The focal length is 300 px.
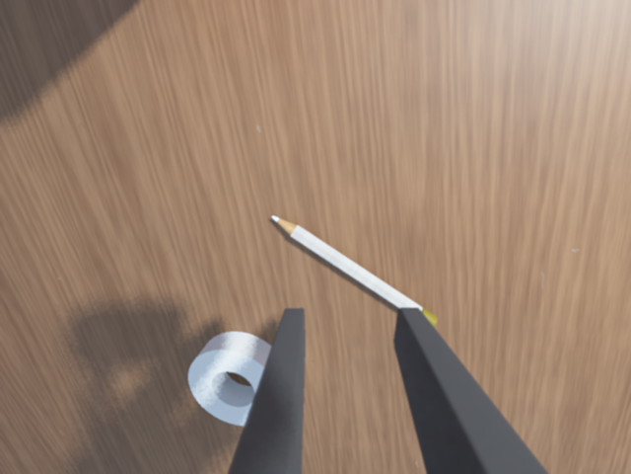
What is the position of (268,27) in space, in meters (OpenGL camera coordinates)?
(-0.023, 0.103, -0.146)

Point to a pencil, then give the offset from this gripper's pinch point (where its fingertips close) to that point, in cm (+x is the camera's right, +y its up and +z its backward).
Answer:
[350,268], offset (1.0, 0.9, -8.1)

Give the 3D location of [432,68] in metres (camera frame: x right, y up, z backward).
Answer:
(0.055, 0.079, -0.140)

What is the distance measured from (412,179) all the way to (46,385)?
366 millimetres

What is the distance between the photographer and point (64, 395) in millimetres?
279

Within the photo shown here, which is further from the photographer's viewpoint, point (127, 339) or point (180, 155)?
point (127, 339)

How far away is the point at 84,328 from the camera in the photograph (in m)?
0.243

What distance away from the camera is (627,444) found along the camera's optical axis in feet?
0.617

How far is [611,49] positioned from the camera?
126 millimetres

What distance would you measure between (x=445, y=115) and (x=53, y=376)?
377 mm

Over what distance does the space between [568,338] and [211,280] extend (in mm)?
221

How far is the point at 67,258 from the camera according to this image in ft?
0.725

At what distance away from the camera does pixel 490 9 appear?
0.423ft

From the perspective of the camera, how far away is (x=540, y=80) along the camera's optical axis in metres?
0.134

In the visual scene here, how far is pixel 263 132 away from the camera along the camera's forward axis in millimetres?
164

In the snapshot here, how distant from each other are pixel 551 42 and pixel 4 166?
324 millimetres

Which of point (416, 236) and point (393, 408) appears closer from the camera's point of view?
point (416, 236)

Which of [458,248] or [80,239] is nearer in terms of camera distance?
[458,248]
